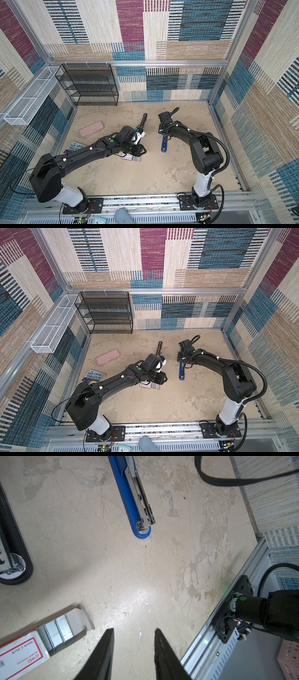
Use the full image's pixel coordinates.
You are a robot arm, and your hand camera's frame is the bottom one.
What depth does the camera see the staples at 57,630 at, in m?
0.155 meters
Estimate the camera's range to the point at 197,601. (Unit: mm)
313 millimeters
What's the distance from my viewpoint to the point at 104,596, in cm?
19.3 centimeters
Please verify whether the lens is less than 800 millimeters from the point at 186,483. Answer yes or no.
Yes
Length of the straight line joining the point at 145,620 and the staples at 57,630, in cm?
14.0 centimeters
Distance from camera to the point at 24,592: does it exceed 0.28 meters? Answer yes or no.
No
